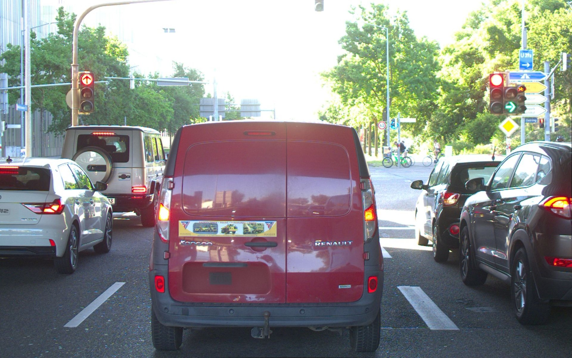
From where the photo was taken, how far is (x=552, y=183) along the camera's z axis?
8921mm

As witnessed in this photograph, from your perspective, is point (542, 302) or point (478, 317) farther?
point (478, 317)

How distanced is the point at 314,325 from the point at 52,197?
577cm

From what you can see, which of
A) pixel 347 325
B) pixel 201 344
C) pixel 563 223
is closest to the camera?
pixel 347 325

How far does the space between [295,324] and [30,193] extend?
583 centimetres

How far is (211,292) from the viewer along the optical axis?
7250mm

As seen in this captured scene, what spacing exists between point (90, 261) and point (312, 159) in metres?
7.45

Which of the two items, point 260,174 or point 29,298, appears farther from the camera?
point 29,298

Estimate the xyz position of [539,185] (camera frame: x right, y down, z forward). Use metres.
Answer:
(2.46, 0.09, 9.83)

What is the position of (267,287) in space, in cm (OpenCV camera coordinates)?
(-11, 78, 720)

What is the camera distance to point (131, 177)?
19.3 meters

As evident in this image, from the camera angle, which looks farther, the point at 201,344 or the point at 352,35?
the point at 352,35

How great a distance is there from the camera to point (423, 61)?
75.2 metres

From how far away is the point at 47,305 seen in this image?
406 inches

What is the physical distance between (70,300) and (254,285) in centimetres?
386

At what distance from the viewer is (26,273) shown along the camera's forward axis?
12.7 m

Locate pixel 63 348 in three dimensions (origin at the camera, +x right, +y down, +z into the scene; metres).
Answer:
(-1.74, 1.35, 8.04)

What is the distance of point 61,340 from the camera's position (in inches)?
326

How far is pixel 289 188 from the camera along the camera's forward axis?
7301 millimetres

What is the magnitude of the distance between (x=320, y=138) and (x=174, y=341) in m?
1.83

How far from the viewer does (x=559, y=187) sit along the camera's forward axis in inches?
351

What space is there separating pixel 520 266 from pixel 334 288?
108 inches

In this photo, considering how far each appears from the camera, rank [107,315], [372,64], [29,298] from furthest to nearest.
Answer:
[372,64] → [29,298] → [107,315]
